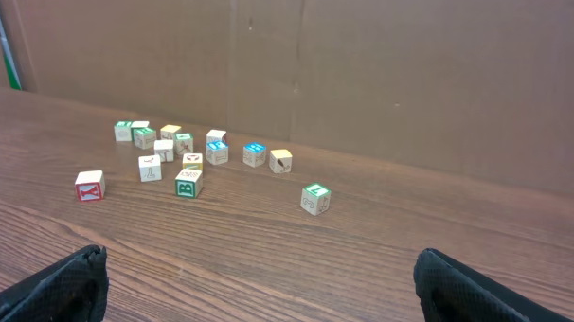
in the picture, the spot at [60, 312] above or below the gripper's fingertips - below
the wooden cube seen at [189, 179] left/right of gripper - left
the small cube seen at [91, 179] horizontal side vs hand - left
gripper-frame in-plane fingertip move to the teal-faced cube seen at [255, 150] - left 0.025 meters; down 0.150 meters
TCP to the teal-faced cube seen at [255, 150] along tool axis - 0.414 meters
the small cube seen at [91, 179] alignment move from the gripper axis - left 0.243 meters; down 0.138 meters
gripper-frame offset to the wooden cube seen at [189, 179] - left 0.113 meters; down 0.146 meters; forward 0.305 meters
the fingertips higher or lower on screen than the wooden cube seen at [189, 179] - lower
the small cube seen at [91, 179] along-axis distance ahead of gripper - 0.288 meters
